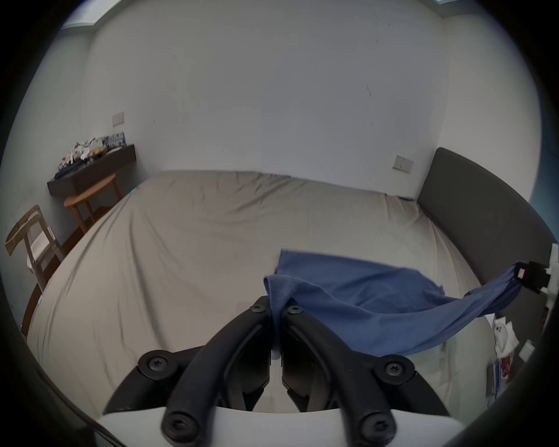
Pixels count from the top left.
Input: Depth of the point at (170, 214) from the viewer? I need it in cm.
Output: 59.4
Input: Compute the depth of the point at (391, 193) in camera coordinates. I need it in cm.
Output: 104.2
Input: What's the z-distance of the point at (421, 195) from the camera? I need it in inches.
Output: 37.6
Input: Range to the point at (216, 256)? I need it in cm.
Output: 45.9
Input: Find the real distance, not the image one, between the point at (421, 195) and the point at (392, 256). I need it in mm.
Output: 856
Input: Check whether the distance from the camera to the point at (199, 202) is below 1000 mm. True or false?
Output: True.
